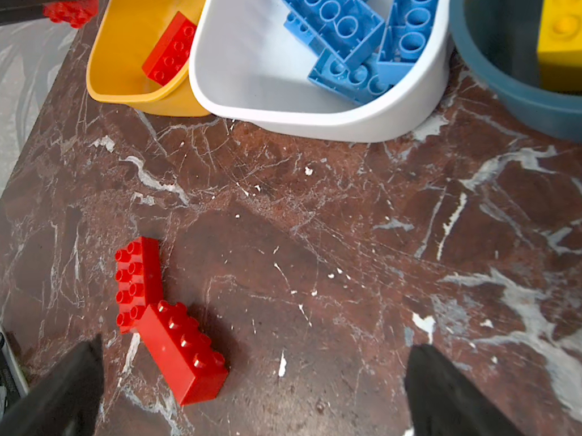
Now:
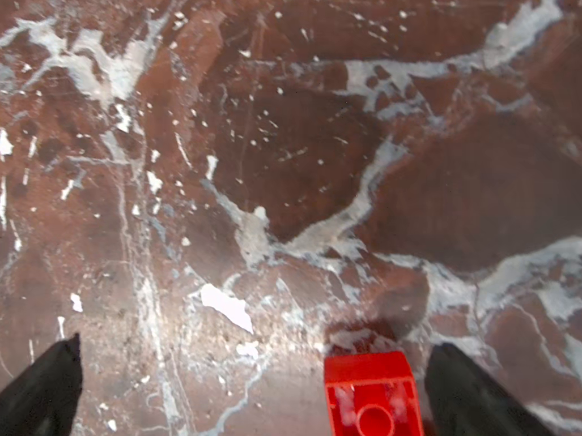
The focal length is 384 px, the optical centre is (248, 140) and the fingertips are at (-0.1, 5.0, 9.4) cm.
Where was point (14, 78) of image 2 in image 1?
[466, 325]
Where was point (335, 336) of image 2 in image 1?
out of view
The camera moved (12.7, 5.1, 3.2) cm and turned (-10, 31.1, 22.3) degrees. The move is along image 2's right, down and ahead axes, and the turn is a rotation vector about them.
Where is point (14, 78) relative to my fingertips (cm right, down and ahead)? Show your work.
In image 1: (466, 325)
Lens distortion: small
With the camera's turn undone = (466, 325) rotated by (10, -31.1, -22.3) degrees = (268, 187)
Shift in x = 268 - 14 = 254 px
Pixels from centre = 268 - 248 = 20 px
Depth = (focal length * move right - pixels from centre * move ahead) / shift = (384 * 12.7 - 20 * 3.2) / 254 = (4876.8 - 64) / 254 = 4812.8 / 254 = 18.9 cm
Right of the camera ~ -11.5 cm
Down from the camera ~ -2.9 cm
From the fingertips = (right, down, depth) - fingertips = (-11.5, -2.9, 18.9) - (-0.1, 5.0, 9.4) = (-11.4, -7.9, 9.5) cm
Between the fingers? no
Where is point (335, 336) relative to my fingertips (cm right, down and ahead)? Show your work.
In image 1: out of view, so can't triangulate
Depth ~ 16.1 cm
Right of the camera ~ 3.7 cm
Down from the camera ~ 7.7 cm
From the fingertips = (right, down, depth) - fingertips = (3.7, 7.7, 16.1) - (-0.1, 5.0, 9.4) = (3.8, 2.7, 6.7) cm
Between the fingers? no
